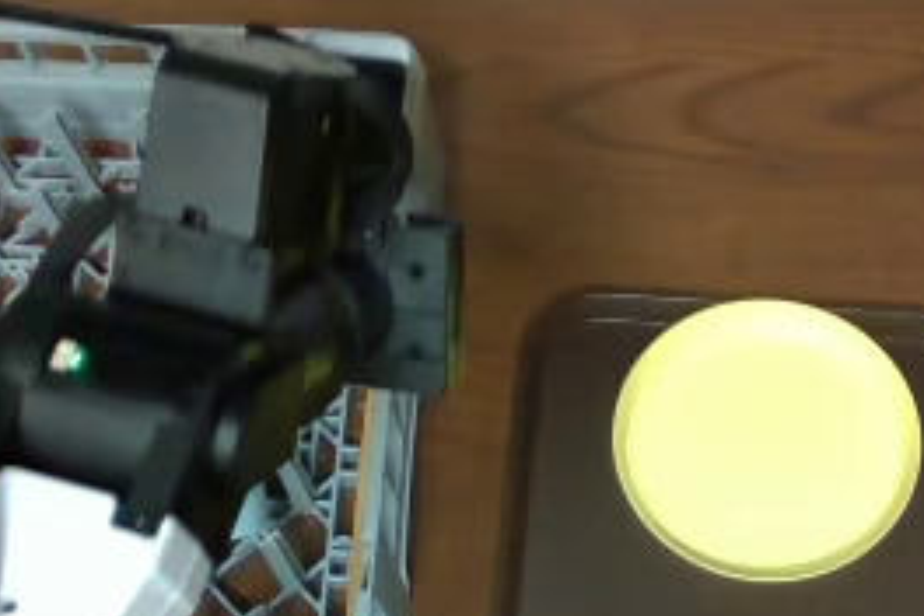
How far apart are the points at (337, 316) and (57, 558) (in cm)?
16.1
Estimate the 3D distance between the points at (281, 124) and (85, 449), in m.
0.118
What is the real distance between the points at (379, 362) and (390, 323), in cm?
1.6
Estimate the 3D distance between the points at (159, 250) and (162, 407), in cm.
6.9
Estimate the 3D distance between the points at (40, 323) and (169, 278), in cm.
4.9
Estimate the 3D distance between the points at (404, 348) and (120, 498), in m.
0.197
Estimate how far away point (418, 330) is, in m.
0.608
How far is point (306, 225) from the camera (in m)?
0.504
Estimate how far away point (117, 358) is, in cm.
44.6
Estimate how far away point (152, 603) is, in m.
0.444
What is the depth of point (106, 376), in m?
0.444
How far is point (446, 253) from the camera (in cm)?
59.5
